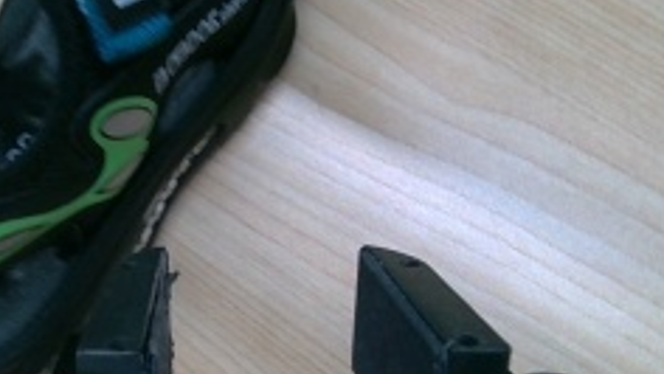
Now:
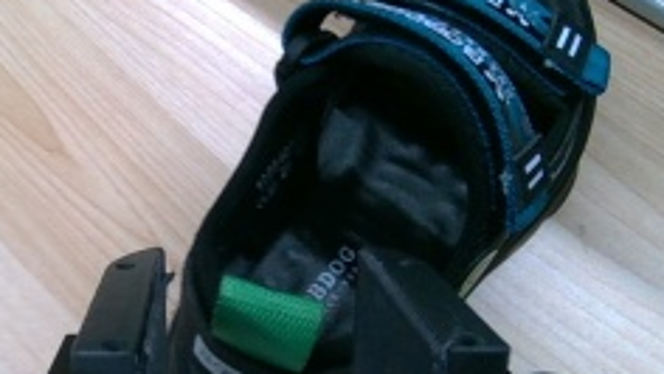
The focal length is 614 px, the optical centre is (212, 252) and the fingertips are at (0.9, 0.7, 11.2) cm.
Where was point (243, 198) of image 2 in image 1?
out of view
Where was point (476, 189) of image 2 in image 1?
[59, 14]
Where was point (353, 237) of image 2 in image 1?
[33, 122]
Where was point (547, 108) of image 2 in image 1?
out of view
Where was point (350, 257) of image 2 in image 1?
[30, 143]
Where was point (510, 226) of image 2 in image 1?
[104, 52]
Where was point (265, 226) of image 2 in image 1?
out of view
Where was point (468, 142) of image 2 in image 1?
out of view
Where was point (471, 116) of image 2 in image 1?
out of view
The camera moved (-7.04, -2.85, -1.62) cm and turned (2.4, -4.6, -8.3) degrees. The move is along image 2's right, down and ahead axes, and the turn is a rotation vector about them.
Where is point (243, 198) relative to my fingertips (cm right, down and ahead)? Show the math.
In image 1: out of view, so can't triangulate
Depth by eye ≈ 15.1 cm
Right of the camera = (x - centre x) · depth / focal length = (243 - 212) · 15.1 / 614 = 0.8 cm
Down from the camera = (y - centre y) · depth / focal length = (198 - 252) · 15.1 / 614 = -1.3 cm
From the fingertips = (right, down, depth) - fingertips = (0.8, -1.3, 15.1) - (0.9, 0.7, 11.2) = (-0.1, -2.0, 3.9) cm
Would closing now pinch that exact spot? no
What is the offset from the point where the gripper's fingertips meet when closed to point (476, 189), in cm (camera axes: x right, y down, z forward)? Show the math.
In image 1: (59, 14)
Lens distortion: small
Corrected for the turn = (59, 14) rotated by (-2.4, 4.6, 8.3) degrees = (145, 31)
Shift in x = 145 - 476 = -331 px
Pixels from centre = 145 - 212 = -67 px
Depth = (focal length · move right - pixels from centre · move ahead) / shift = (614 · (-7.04) - (-67) · (-1.62)) / (-331) = (-4322.56 - 108.54) / (-331) = -4431.1 / (-331) = 13.4 cm
Right of the camera = (x - centre x) · depth / focal length = (476 - 212) · 13.4 / 614 = 5.8 cm
Down from the camera = (y - centre y) · depth / focal length = (189 - 252) · 13.4 / 614 = -1.4 cm
From the fingertips = (right, down, depth) - fingertips = (5.8, -1.4, 13.4) - (0.9, 0.7, 11.2) = (4.9, -2.1, 2.2) cm
Would closing now pinch that exact spot? no
